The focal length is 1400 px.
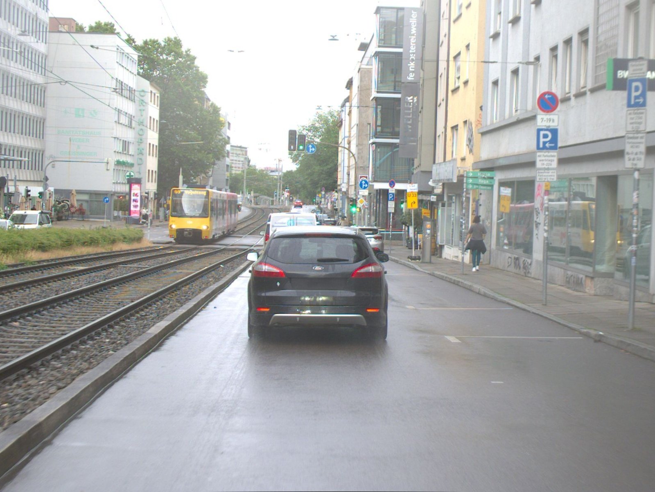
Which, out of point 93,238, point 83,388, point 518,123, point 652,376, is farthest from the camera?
point 93,238

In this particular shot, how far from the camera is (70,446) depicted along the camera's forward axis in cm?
932

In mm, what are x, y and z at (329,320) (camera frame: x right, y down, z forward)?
(27, 898, 16931)

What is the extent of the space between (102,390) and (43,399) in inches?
27.2

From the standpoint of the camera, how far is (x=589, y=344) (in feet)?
61.0

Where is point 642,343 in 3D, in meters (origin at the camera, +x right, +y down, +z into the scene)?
(3.85, 1.19, 17.14)

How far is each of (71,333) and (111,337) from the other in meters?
1.40

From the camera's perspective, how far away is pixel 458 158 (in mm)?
60642

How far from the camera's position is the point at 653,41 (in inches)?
986

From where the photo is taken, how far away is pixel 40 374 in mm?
13829

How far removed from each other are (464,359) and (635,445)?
581 cm

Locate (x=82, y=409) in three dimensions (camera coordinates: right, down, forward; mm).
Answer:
(-1886, 1247, 10771)

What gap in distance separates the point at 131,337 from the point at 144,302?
8.77 m

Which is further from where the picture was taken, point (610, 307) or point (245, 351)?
point (610, 307)

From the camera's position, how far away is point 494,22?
51.0 metres

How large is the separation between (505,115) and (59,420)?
38722mm

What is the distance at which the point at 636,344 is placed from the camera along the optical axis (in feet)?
56.3

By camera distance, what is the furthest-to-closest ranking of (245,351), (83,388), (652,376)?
(245,351), (652,376), (83,388)

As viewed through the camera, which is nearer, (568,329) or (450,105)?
(568,329)

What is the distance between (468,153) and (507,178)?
1460 cm

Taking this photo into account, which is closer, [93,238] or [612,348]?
[612,348]

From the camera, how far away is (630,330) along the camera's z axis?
19.6 meters

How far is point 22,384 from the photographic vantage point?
1276cm
